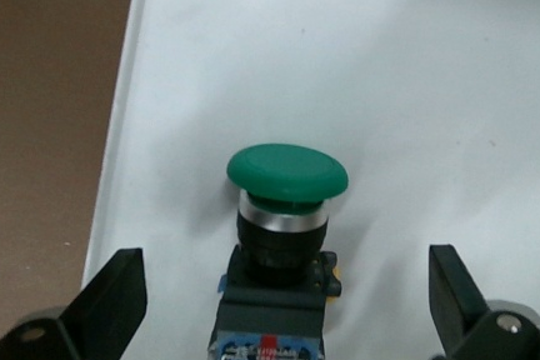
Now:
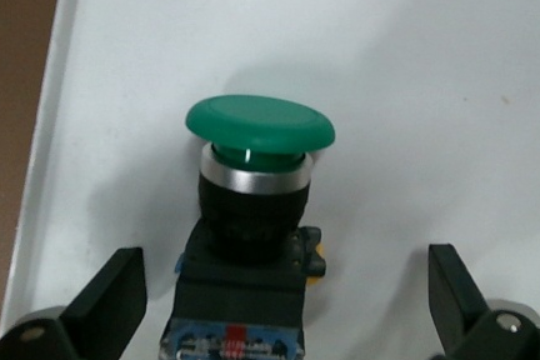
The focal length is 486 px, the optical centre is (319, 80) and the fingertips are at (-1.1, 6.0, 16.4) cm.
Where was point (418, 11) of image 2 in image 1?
[417, 70]
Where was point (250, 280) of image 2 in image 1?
[280, 299]
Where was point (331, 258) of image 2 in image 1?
[347, 276]
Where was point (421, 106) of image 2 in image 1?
[421, 149]
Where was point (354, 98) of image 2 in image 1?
[364, 143]
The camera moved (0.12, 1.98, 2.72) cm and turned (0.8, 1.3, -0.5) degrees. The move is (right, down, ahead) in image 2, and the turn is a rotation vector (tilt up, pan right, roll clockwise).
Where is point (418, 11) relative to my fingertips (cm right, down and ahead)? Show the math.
Same point in image 1: (417, 70)
Lens distortion: small
Corrected for the turn = (417, 70) rotated by (-0.8, -1.3, 0.5) degrees = (406, 78)
Shift in y = 78 − 11 = 67 px
Pixels from centre = 78 − 80 = -2 px
Depth = (focal length × move down − pixels from centre × move ahead) ÷ shift = (486 × 1.98 − (-2) × 2.72) ÷ 67 = (962.28 − (-5.44)) ÷ 67 = 967.72 ÷ 67 = 14.4 cm
Right of the camera = (x − centre x) × depth ÷ focal length = (418 − 319) × 14.4 ÷ 486 = 2.9 cm
Down from the camera = (y − centre y) × depth ÷ focal length = (11 − 80) × 14.4 ÷ 486 = -2.0 cm
Offset = (right, down, depth) − fingertips = (2.9, -2.0, 14.4) − (-1.1, 6.0, 16.4) = (4.0, -8.0, -2.0) cm
Is that point where the fingertips would close? no
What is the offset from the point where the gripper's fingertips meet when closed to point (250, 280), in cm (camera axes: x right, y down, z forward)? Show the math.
Same point in image 1: (280, 299)
Lens distortion: small
Corrected for the turn = (280, 299) rotated by (-0.8, -1.3, 0.5) degrees = (267, 307)
Shift in y = 307 − 280 = 27 px
Pixels from centre = 307 − 80 = 227 px
Depth = (focal length × move down − pixels from centre × move ahead) ÷ shift = (486 × 1.98 − 227 × 2.72) ÷ 27 = (962.28 − 617.44) ÷ 27 = 344.84 ÷ 27 = 12.8 cm
Right of the camera = (x − centre x) × depth ÷ focal length = (250 − 319) × 12.8 ÷ 486 = -1.8 cm
Down from the camera = (y − centre y) × depth ÷ focal length = (280 − 80) × 12.8 ÷ 486 = 5.3 cm
Offset = (right, down, depth) − fingertips = (-1.8, 5.3, 12.8) − (-1.1, 6.0, 16.4) = (-0.7, -0.7, -3.6) cm
Is that point where the fingertips would close? maybe
